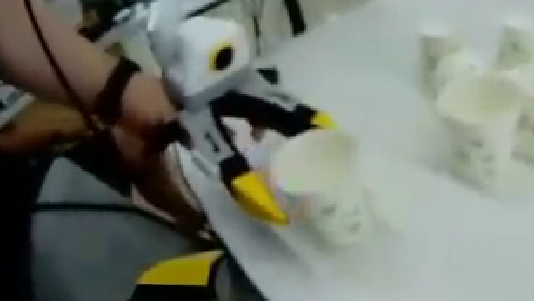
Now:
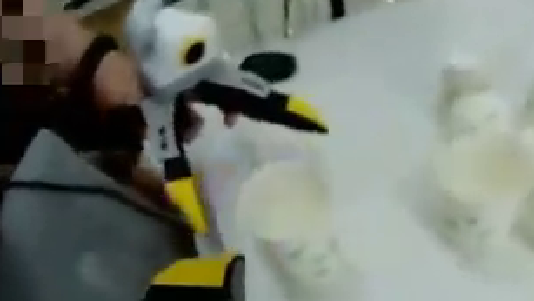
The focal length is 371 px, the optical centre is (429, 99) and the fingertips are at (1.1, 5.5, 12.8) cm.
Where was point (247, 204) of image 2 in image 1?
[281, 169]
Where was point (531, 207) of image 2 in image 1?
[524, 135]
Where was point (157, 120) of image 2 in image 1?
[199, 128]
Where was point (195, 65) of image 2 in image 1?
[225, 71]
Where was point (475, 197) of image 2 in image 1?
[476, 118]
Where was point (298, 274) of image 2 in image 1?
[335, 227]
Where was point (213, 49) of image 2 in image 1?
[240, 53]
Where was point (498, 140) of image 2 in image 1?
[482, 77]
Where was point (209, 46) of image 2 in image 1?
[237, 50]
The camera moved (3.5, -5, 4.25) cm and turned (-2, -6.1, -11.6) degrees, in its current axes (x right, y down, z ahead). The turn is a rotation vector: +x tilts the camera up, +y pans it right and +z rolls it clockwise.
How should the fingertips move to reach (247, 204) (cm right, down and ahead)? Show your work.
Same point in image 1: (281, 169)
Lens distortion: too large to triangulate
Estimated depth ≈ 22.5 cm
Right of the camera ≈ -12.5 cm
Down from the camera ≈ 7.2 cm
From the fingertips = (right, down, depth) - fingertips = (-12.5, 7.2, 22.5) - (1.1, 5.5, 12.8) = (-13.6, 1.7, 9.7) cm
Would closing now pinch that exact spot? no
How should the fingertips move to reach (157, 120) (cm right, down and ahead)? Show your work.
Same point in image 1: (199, 128)
Lens distortion: too large to triangulate
Estimated depth ≈ 24.4 cm
Right of the camera ≈ -22.4 cm
Down from the camera ≈ 1.7 cm
From the fingertips = (right, down, depth) - fingertips = (-22.4, 1.7, 24.4) - (1.1, 5.5, 12.8) = (-23.5, -3.8, 11.6) cm
Would closing now pinch that exact spot? no
